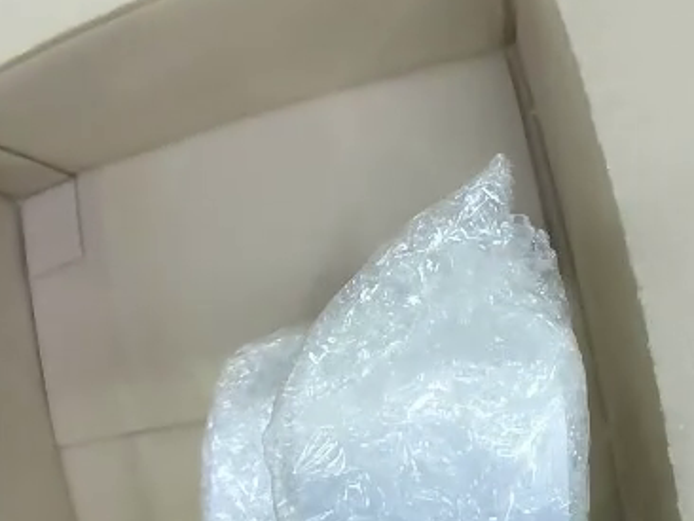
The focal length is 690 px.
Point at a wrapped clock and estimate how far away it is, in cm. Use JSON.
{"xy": [433, 446], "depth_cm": 11.3}
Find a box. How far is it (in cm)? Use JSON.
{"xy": [264, 180], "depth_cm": 27.6}
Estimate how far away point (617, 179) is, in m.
0.156
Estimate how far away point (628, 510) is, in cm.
23.6
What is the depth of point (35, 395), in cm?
29.4
